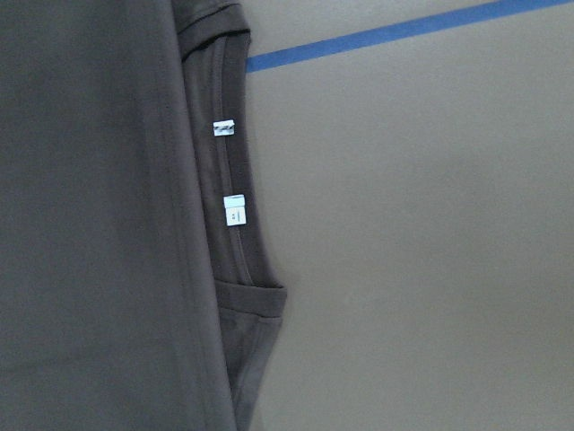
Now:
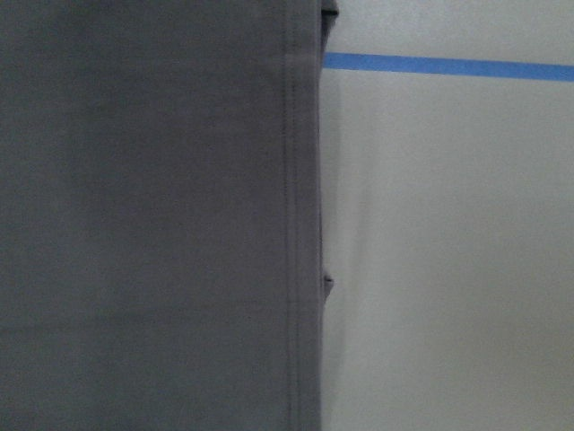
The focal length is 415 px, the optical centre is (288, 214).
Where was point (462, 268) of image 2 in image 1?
[435, 233]
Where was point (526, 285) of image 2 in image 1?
[512, 238]
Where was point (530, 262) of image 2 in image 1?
[510, 212]
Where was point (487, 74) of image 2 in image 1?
[416, 30]
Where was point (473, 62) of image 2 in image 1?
[398, 22]
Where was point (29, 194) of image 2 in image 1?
[18, 242]
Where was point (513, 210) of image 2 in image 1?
[477, 160]
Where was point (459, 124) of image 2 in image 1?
[398, 86]
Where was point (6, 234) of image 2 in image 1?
[6, 281]
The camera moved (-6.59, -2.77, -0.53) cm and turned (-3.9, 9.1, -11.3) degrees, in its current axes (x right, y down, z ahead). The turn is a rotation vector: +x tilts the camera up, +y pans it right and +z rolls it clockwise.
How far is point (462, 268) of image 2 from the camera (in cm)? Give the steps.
Match in image 1: (435, 233)
Lens distortion: small
Corrected for the turn = (435, 233) rotated by (3.9, -9.1, 11.3) degrees = (361, 226)
Shift in x = 361 - 462 = -101 px
Pixels from centre = 361 - 288 = 73 px
Depth = (focal length · move right - pixels from centre · move ahead) / shift = (415 · (-6.59) - 73 · (-0.53)) / (-101) = (-2734.85 - (-38.69)) / (-101) = -2696.16 / (-101) = 26.7 cm
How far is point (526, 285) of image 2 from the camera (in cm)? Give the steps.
Match in image 1: (512, 238)
Lens distortion: small
Corrected for the turn = (512, 238) rotated by (3.9, -9.1, 11.3) degrees = (427, 243)
Shift in x = 427 - 526 = -99 px
Pixels from centre = 427 - 288 = 139 px
Depth = (focal length · move right - pixels from centre · move ahead) / shift = (415 · (-6.59) - 139 · (-0.53)) / (-99) = (-2734.85 - (-73.67)) / (-99) = -2661.18 / (-99) = 26.9 cm
